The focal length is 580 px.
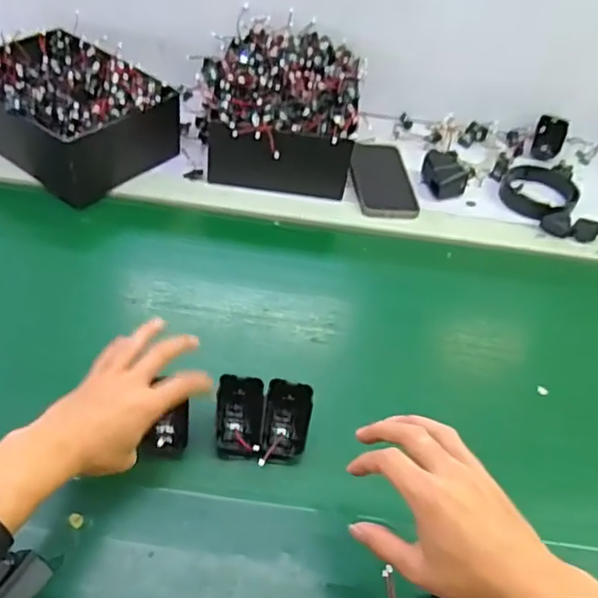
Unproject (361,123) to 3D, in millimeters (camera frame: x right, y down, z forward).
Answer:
(72, -205, 777)

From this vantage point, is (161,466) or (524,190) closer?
(161,466)

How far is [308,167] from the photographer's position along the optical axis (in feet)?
2.477

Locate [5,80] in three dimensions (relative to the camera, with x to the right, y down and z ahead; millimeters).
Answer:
(-380, -272, 782)

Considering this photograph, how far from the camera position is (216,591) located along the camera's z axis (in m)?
0.423

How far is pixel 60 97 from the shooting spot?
75.0 cm

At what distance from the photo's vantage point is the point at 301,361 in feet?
2.009

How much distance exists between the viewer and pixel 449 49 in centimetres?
97.1

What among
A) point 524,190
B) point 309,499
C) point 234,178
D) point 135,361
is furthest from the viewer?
point 524,190

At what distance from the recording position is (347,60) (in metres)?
0.882

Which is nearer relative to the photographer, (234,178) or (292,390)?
(292,390)

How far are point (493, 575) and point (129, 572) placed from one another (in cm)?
27.5

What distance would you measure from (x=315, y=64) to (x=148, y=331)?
48.9cm

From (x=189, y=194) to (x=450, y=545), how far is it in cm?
58.8

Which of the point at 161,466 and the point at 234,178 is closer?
the point at 161,466

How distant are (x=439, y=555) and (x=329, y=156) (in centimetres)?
53.0

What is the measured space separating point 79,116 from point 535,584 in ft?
2.235

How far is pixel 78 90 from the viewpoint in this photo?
0.763m

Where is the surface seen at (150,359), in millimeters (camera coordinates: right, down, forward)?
(-126, 52, 480)

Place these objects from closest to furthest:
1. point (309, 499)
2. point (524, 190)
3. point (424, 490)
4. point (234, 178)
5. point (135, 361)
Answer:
point (424, 490) < point (135, 361) < point (309, 499) < point (234, 178) < point (524, 190)

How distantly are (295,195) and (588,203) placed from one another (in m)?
0.401

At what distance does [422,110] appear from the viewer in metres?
1.010

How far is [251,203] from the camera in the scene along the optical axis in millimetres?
802
